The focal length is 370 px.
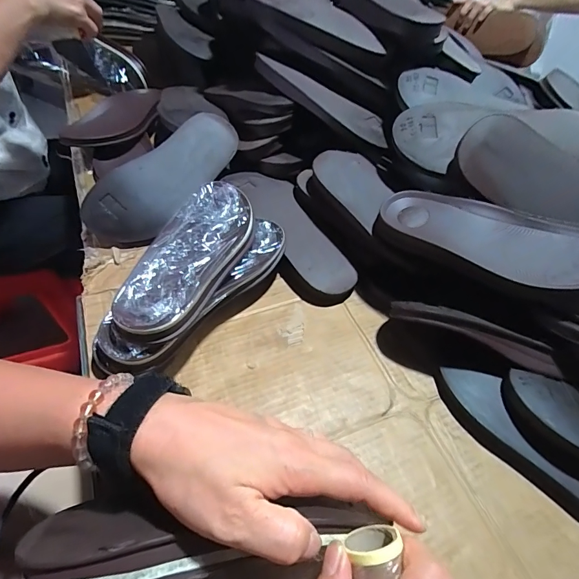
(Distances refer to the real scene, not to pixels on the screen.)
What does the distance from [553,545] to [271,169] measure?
0.447m

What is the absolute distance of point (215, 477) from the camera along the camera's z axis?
186mm

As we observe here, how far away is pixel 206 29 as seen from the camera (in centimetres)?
66.3

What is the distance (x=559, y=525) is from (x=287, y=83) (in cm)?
50.2

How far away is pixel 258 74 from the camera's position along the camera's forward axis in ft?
1.629

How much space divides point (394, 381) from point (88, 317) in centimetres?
30.1

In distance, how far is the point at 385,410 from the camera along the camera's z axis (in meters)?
0.329

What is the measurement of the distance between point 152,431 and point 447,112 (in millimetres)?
401

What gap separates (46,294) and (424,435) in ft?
2.962

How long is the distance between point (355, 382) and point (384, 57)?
36.6 centimetres

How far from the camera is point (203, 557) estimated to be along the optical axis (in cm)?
19.6

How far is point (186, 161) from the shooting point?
442 mm

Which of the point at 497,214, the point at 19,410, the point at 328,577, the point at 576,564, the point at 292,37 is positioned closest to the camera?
the point at 328,577

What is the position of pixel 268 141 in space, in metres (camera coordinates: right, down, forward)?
(-0.026, -0.183, 0.460)

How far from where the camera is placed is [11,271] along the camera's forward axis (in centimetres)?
76.2

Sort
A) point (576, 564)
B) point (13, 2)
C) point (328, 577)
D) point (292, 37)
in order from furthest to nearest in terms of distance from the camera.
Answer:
point (13, 2) > point (292, 37) > point (576, 564) > point (328, 577)

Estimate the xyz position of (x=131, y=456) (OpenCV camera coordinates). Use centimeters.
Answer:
(-8.3, 8.7, 19.4)

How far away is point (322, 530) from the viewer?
0.663 ft

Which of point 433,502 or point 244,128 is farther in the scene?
point 244,128

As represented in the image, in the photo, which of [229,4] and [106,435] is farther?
[229,4]

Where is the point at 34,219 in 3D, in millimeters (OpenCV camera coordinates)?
(-499, -137, 727)

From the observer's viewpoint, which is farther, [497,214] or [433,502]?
[497,214]

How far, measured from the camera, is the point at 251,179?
1.548 feet
